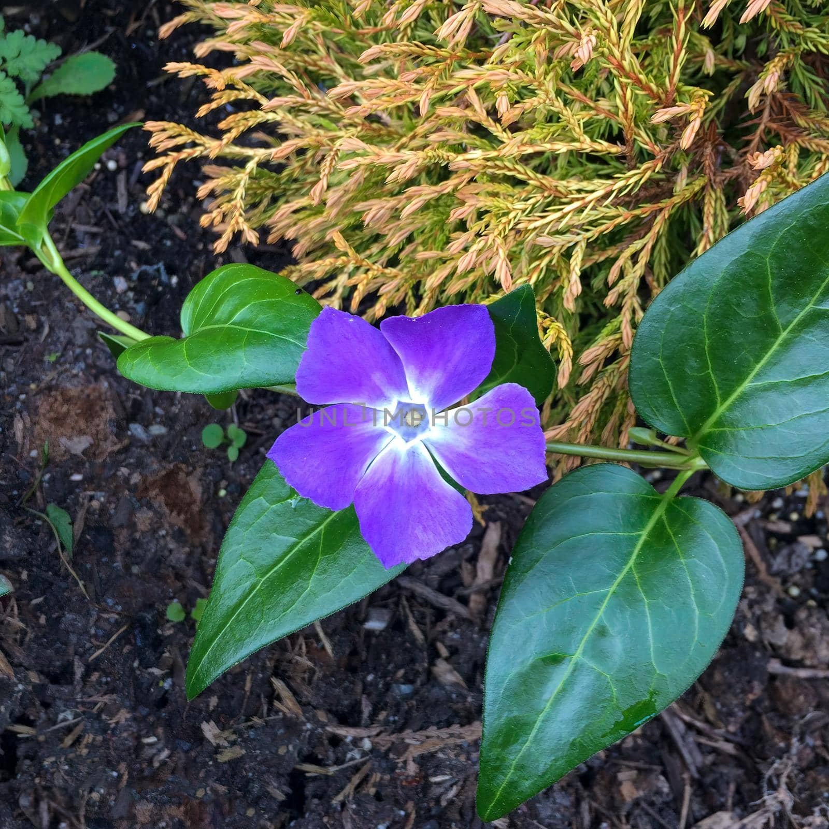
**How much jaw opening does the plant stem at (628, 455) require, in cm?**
That'd be about 0.2 cm.

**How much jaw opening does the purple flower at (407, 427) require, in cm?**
That'd be about 4.2 cm.

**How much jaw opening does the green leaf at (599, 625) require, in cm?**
That'd be about 3.6 cm.

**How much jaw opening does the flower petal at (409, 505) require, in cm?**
That'd be about 1.8 cm.

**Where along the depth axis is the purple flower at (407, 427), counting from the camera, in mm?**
Depth: 189 mm.

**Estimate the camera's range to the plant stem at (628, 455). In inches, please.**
The depth is 7.7 in.

